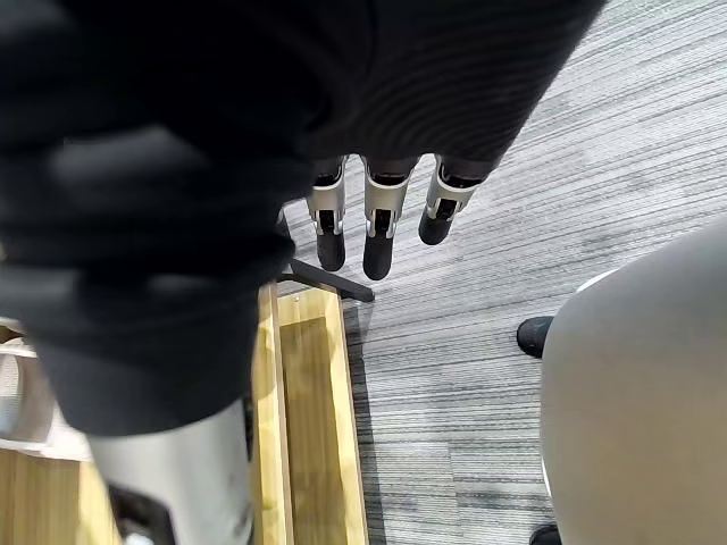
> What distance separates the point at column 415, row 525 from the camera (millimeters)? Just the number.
574
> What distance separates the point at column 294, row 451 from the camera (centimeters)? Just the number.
58.3
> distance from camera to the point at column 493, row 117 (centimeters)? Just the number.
6.8
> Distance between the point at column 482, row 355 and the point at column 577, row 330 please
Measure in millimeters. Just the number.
415
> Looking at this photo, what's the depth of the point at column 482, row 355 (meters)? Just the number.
0.562
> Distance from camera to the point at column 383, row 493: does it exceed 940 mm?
no
